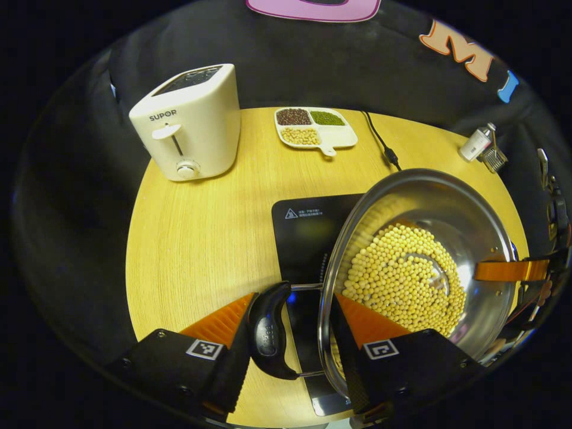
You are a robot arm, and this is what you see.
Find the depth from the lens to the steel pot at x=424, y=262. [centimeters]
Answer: ~18.0 centimeters.
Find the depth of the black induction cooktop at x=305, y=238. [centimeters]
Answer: ~19.7 centimeters.
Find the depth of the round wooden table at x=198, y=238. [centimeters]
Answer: ~23.0 centimeters.
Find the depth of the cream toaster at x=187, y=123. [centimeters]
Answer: ~16.9 centimeters.
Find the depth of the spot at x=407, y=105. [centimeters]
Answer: ~36.8 centimeters.
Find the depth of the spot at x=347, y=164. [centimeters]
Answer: ~31.2 centimeters.
